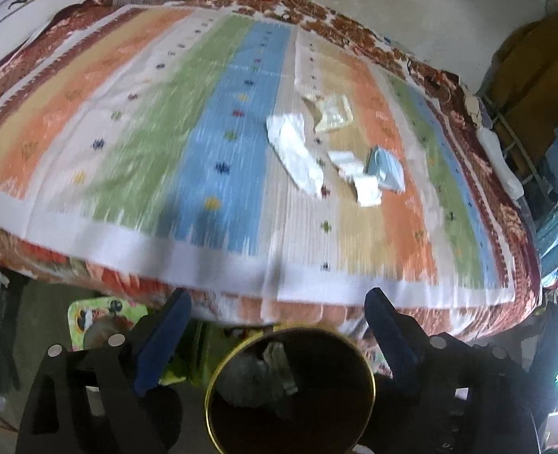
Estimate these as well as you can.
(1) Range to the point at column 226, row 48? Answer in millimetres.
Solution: 470 millimetres.
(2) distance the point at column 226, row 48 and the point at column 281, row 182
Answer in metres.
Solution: 0.422 metres.
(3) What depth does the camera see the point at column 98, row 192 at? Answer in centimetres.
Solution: 23.6 centimetres.
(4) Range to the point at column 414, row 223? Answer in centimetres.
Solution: 39.1 centimetres.
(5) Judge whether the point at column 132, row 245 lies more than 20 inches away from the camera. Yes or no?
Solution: No.
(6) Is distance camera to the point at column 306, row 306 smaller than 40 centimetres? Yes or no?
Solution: Yes.
